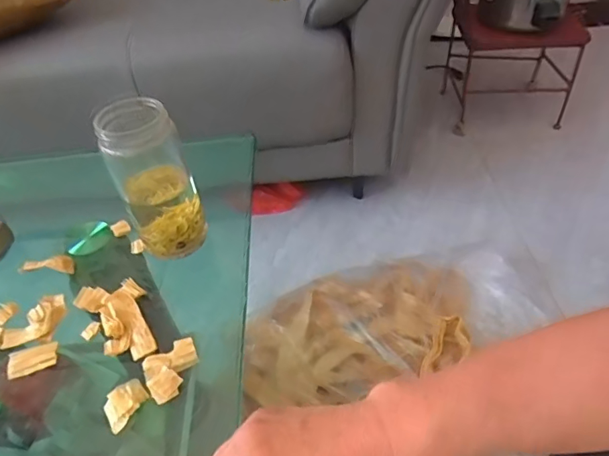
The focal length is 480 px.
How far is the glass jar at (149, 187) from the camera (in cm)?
46.3
